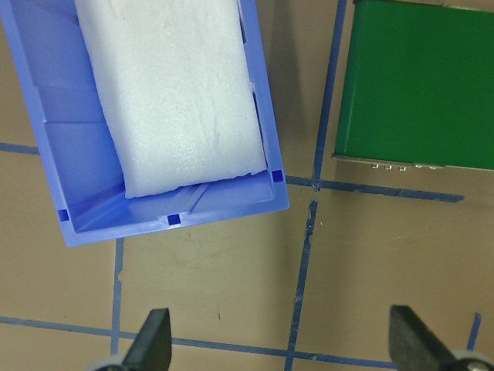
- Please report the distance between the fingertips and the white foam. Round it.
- 31 cm.
